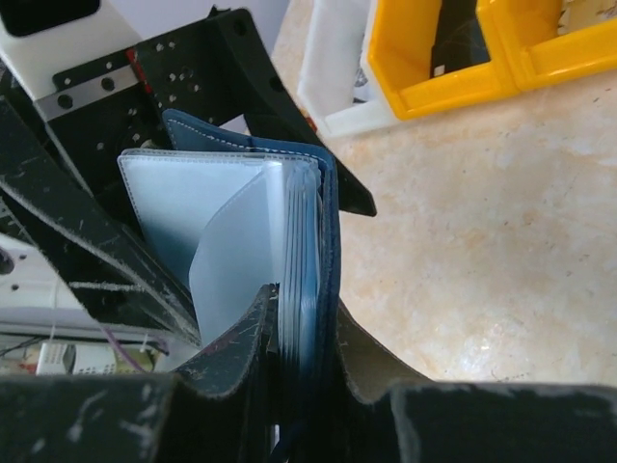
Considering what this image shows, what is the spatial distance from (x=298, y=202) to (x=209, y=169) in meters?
0.037

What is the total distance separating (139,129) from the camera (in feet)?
0.662

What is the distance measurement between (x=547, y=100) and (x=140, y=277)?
313 millimetres

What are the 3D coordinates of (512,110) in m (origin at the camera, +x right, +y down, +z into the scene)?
(0.165, -0.098, 0.334)

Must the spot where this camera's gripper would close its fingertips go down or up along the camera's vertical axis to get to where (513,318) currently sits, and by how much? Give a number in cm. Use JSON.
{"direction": "down", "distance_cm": 4.2}

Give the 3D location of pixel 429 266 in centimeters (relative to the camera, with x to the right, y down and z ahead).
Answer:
(10.8, 3.2, 37.2)

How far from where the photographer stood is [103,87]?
0.187 metres

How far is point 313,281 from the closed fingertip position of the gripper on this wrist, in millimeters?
53

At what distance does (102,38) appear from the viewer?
189 millimetres

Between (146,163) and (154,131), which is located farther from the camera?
(154,131)

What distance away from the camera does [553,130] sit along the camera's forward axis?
30.4 cm

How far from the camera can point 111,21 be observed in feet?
0.622

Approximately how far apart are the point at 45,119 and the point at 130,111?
0.118 feet

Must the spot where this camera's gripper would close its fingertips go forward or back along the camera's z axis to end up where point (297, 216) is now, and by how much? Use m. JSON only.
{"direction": "back", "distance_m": 0.041}

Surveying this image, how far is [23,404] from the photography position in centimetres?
3.2

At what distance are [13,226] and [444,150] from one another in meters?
0.355

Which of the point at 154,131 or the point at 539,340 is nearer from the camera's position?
the point at 154,131

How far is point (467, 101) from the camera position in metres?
0.337

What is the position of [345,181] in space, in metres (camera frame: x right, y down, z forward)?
(0.017, -0.023, 0.192)

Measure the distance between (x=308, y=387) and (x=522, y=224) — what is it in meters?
0.272

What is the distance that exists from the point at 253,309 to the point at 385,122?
341 mm

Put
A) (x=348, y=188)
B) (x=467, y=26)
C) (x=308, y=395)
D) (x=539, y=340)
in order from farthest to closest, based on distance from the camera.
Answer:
(x=467, y=26)
(x=539, y=340)
(x=348, y=188)
(x=308, y=395)

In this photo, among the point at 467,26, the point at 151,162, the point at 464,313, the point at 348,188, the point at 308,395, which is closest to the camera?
the point at 308,395

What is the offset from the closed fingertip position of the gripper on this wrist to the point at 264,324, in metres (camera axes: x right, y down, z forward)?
(-0.008, 0.001, -0.047)

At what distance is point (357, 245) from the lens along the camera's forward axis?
0.458 m

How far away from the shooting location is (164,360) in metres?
0.893

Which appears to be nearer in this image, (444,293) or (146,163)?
(146,163)
